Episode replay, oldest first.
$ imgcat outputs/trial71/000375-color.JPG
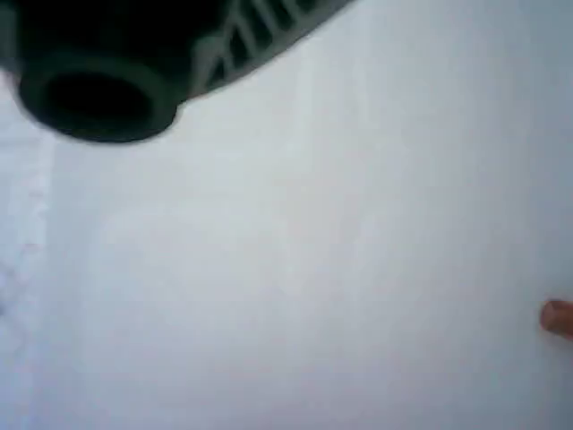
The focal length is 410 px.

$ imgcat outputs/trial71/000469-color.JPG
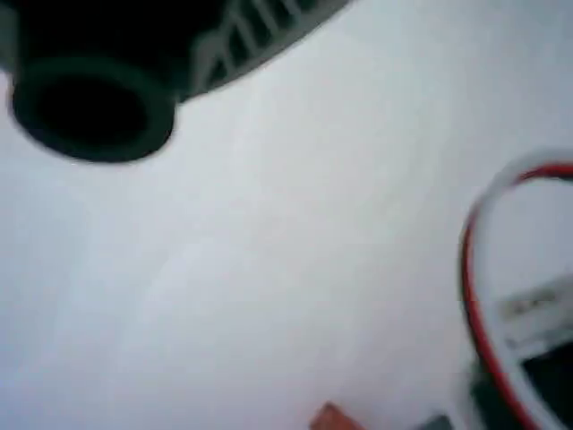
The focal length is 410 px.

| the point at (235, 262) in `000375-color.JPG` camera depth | 0.253 meters. |
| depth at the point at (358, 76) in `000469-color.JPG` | 0.247 meters. |
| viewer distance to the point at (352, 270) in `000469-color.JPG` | 0.261 meters. |
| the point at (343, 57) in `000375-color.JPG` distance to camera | 0.234 meters. |
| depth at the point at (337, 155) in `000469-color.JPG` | 0.252 meters. |
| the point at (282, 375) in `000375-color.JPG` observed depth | 0.263 meters. |
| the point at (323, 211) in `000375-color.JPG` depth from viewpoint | 0.249 meters. |
